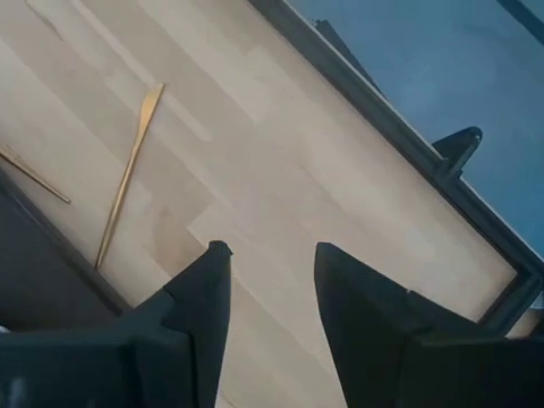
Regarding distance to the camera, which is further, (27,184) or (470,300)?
(470,300)

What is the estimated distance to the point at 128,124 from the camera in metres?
0.393

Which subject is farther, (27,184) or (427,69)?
(427,69)

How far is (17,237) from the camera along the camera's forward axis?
35.6 centimetres

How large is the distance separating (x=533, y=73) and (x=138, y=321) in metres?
1.853

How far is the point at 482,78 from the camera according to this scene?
1.467 m

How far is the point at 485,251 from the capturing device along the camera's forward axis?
443 mm

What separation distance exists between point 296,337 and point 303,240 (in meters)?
0.104

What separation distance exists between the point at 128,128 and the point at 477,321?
448mm

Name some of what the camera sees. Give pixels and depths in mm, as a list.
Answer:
- gold knife [129,170]: 386 mm

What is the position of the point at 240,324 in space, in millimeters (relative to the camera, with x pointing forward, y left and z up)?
(389, 34, -129)

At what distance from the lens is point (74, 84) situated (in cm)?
38.8

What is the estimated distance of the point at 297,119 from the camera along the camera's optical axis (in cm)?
42.6

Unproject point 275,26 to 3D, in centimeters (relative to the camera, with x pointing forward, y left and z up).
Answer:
(43.3, -0.4, 21.0)

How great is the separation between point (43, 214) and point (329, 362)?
34.2 centimetres

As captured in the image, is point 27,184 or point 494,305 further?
point 494,305

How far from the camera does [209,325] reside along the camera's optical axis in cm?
7.0

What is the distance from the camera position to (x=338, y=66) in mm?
426
